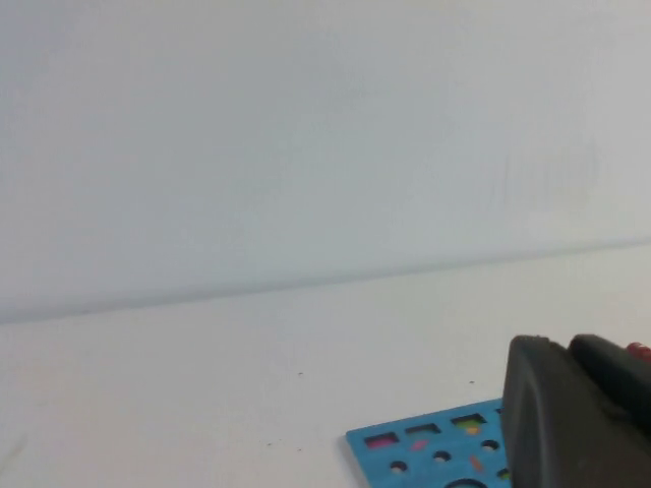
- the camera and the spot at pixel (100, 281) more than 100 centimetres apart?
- No
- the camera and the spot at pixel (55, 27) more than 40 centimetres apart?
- Yes
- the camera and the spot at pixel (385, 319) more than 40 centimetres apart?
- Yes
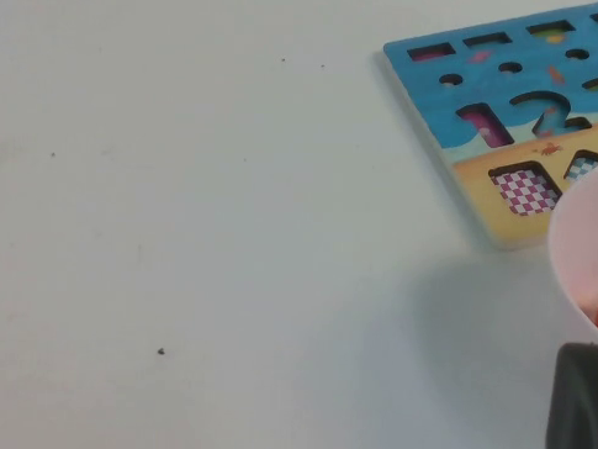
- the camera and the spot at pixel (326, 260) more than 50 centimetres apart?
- No
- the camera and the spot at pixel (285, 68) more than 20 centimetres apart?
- Yes
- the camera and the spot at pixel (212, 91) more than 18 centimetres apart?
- Yes
